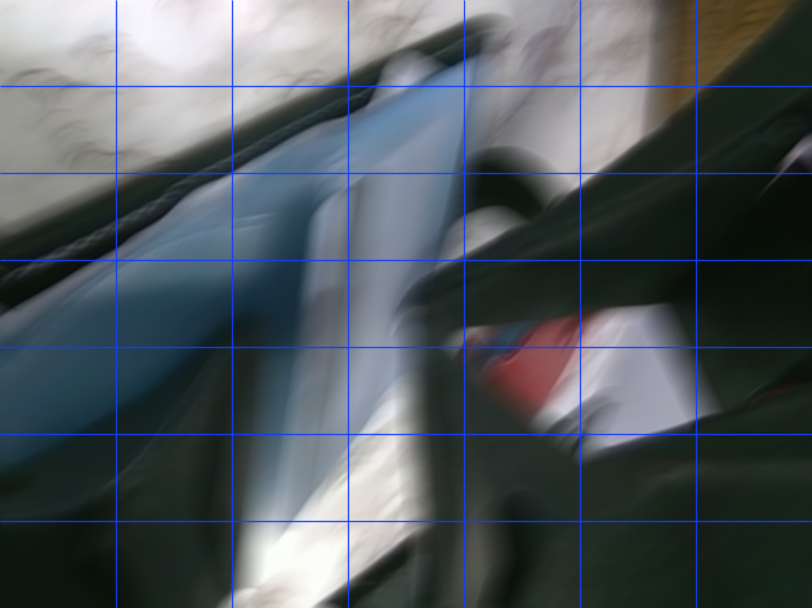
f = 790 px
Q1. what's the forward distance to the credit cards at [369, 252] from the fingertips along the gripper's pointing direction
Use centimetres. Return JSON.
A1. {"result_cm": 1.9}

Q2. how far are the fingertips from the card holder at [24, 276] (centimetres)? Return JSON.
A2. {"result_cm": 6.4}

